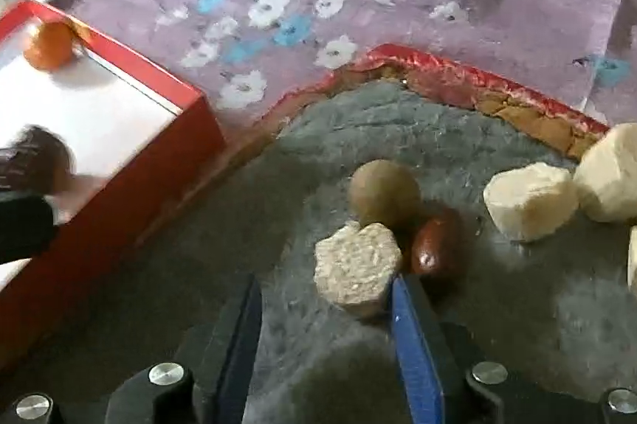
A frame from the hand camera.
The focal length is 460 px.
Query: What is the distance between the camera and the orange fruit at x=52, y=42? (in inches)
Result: 9.2 inches
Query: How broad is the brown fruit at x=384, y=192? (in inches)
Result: 0.9 inches
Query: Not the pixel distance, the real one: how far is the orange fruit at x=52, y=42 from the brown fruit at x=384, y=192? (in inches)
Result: 8.7 inches
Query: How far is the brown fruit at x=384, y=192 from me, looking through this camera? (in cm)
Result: 13.5 centimetres
